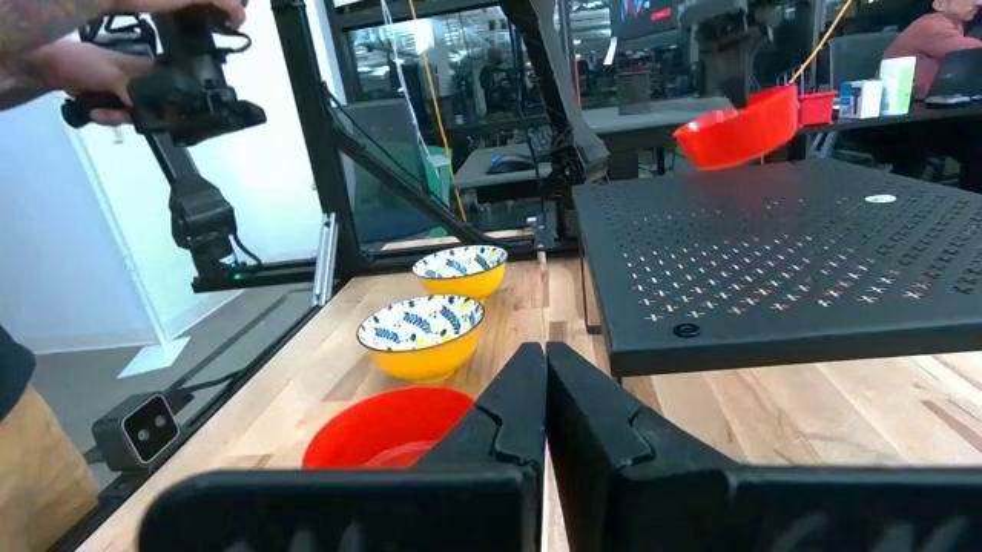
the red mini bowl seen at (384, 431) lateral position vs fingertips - Left by 9.9 cm.
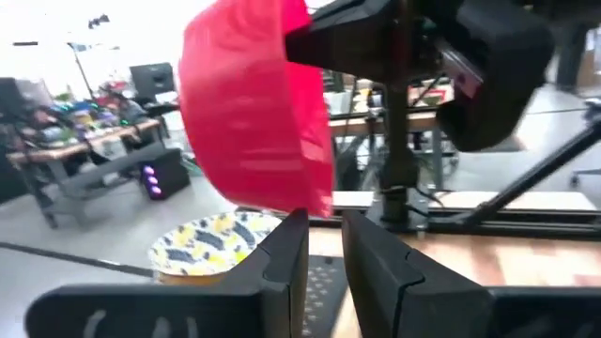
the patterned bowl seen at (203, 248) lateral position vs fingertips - Left by 11.4 cm.
